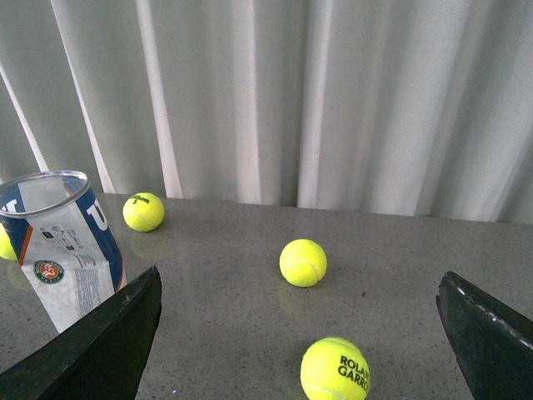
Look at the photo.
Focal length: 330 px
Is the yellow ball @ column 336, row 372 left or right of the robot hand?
Right
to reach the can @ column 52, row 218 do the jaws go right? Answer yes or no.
No
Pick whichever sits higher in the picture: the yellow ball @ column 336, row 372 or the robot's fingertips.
The robot's fingertips
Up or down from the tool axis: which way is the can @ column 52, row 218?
Down
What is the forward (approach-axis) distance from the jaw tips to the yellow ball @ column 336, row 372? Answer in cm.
About 10.8 centimetres
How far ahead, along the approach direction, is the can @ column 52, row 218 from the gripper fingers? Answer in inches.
About 5.4 inches
